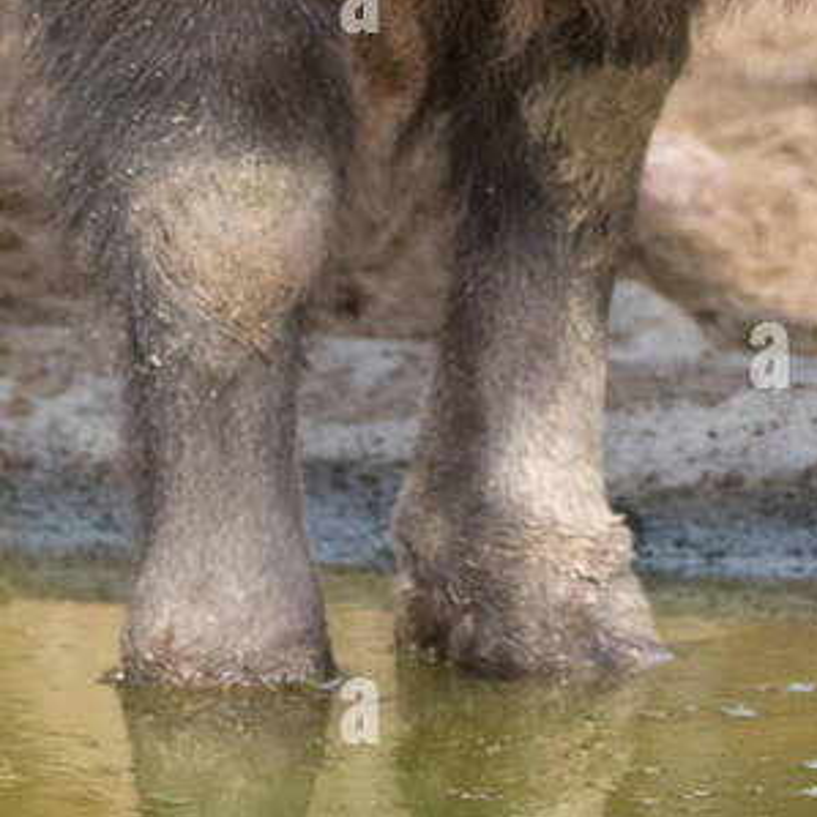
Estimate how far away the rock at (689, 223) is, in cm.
1341.4
